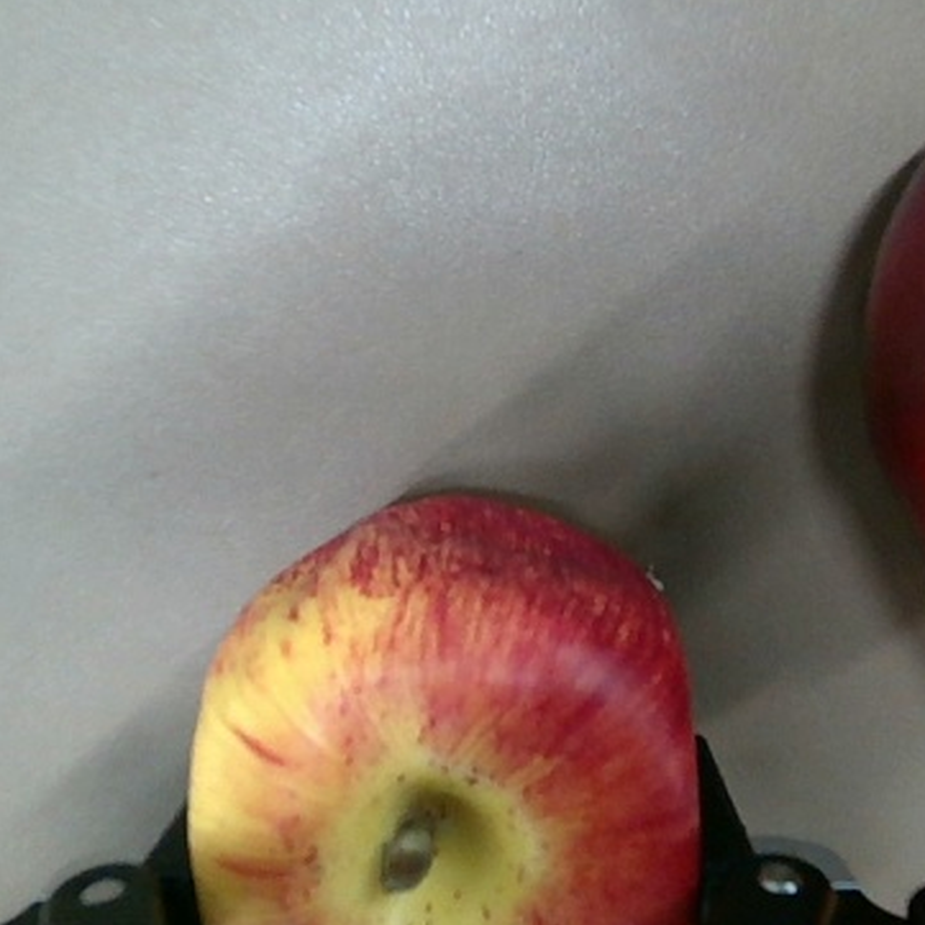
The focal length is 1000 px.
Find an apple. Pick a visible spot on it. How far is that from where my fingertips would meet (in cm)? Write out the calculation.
Where the fingertips would meet: pixel (468, 783), depth: about 16.4 cm
Apple: pixel (447, 795), depth: about 12.8 cm
Ahead = object depth - fingertip depth = 12.8 - 16.4 = -3.6 cm
Right of the fingertips: about 0.0 cm
Down from the fingertips: about -1.2 cm
Total distance = sqrt(ahead^2 + right^2 + down^2) = sqrt((-3.6)^2 + 0.0^2 + (-1.2)^2) = 3.8 cm
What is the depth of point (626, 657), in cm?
12.8
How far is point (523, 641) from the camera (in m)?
0.125
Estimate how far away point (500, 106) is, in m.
0.160
